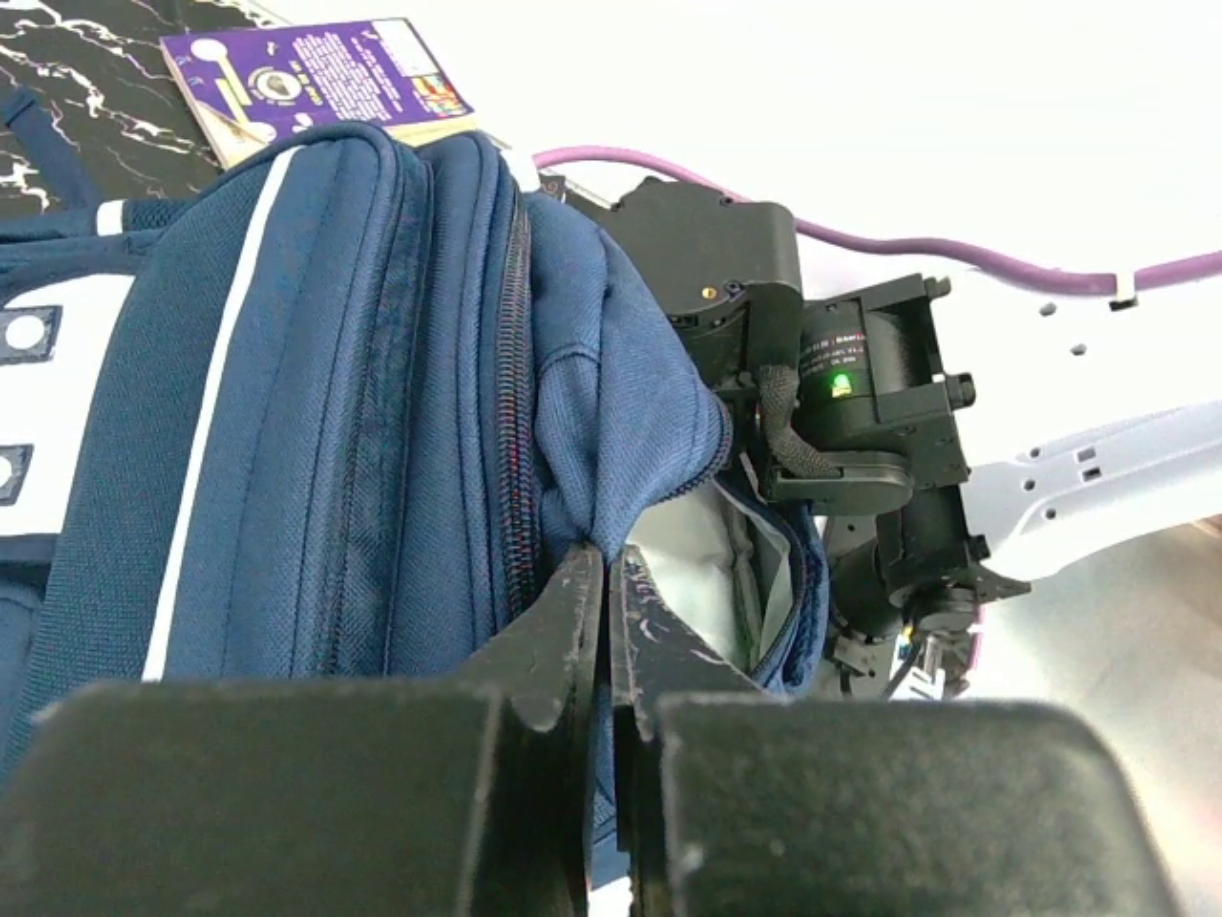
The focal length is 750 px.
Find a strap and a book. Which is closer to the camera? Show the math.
Strap: pixel (83, 190), depth ≈ 49.1 cm
Book: pixel (256, 86), depth ≈ 55.0 cm
Compare the depths: 49.1 < 55.0
Closer: strap
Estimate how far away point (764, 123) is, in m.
0.610
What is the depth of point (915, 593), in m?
0.443
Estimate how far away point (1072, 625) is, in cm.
59.7
